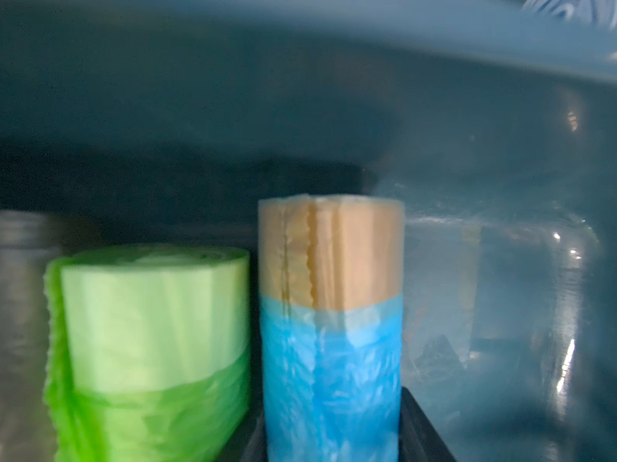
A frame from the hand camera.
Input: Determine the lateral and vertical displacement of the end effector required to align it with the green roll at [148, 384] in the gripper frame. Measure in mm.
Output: left: 40, up: 37
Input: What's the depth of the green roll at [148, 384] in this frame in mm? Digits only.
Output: 57
